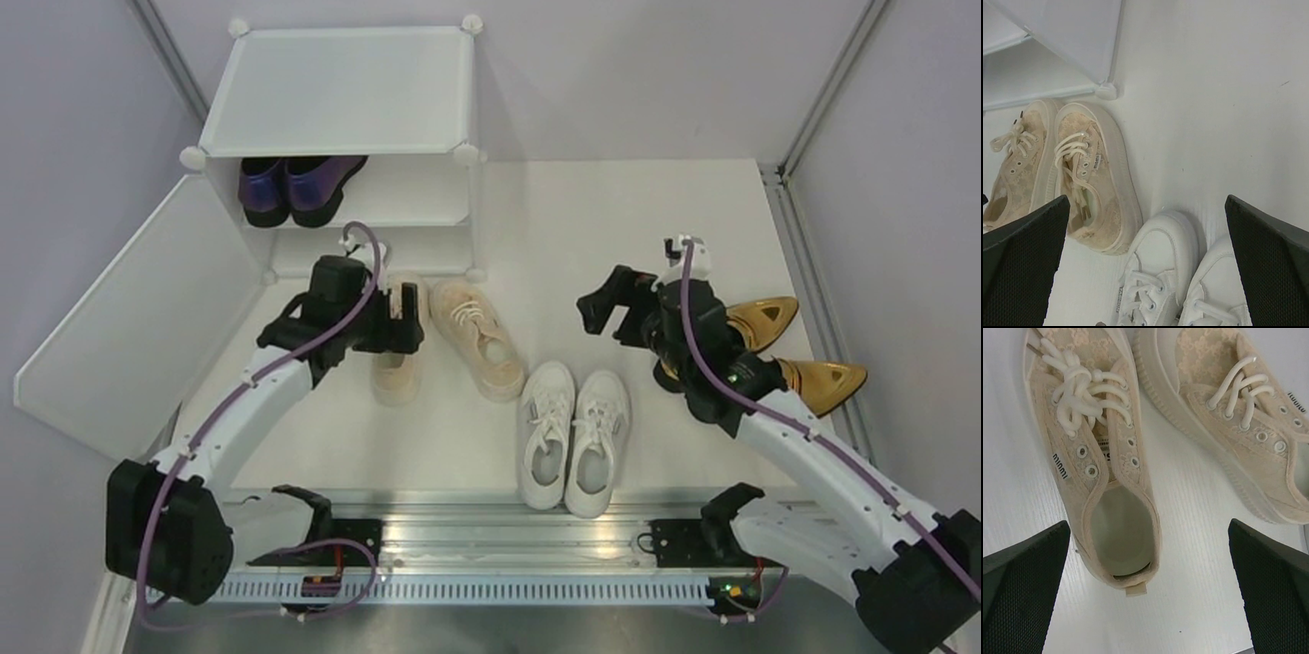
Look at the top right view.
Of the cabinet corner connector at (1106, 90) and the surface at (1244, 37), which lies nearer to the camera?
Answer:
surface at (1244, 37)
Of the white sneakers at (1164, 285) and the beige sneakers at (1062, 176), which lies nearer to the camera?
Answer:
white sneakers
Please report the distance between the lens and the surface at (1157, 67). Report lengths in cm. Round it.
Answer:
42
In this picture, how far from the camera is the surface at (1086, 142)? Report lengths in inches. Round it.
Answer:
15
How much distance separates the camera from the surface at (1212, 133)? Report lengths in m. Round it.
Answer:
0.35
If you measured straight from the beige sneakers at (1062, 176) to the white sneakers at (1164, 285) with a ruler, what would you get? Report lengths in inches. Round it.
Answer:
7
